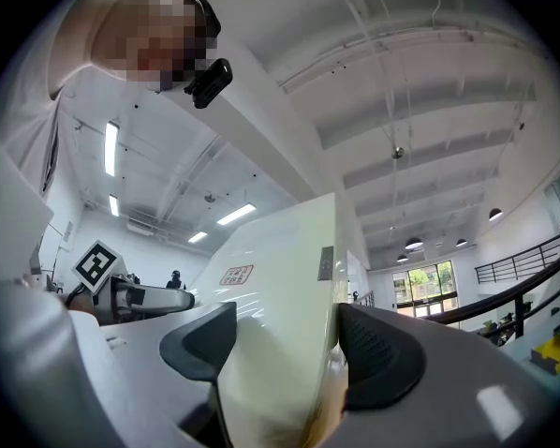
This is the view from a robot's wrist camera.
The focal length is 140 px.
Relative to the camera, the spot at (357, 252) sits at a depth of 386 cm.
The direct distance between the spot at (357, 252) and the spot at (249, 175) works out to 369 cm.
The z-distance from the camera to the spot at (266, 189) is 379 cm.
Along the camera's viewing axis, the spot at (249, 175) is 331 cm out.
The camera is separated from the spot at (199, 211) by 457 cm.
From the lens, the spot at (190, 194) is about 380 cm away.
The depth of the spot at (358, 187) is 366 cm.
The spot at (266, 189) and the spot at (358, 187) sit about 259 cm from each other.
